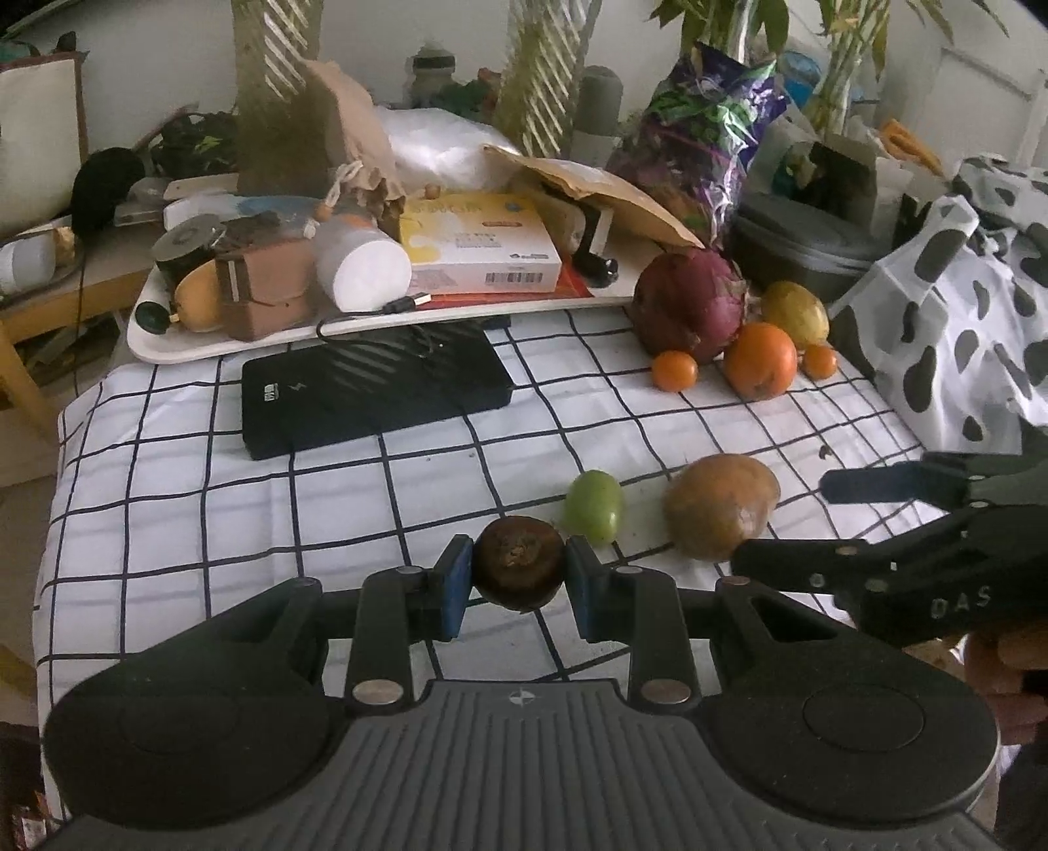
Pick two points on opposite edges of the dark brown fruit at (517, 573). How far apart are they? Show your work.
Physical size ~ 3.0 cm
Edges: (515, 610), (522, 515)
Size in pixels = sqrt((522 - 515)**2 + (610 - 515)**2) = 95 px
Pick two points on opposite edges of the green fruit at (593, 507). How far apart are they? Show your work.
Physical size ~ 2.7 cm
Edges: (563, 499), (622, 515)
Size in pixels = sqrt((622 - 563)**2 + (515 - 499)**2) = 61 px
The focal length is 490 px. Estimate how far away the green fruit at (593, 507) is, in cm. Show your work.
Depth = focal length * physical size / size in pixels = 490 * 2.7 / 61 = 21.7 cm
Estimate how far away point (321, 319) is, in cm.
27.1
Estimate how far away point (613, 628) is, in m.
0.103
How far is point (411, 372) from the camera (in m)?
0.263
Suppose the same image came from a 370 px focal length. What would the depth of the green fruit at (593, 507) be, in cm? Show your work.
Depth = focal length * physical size / size in pixels = 370 * 2.7 / 61 = 16.4 cm
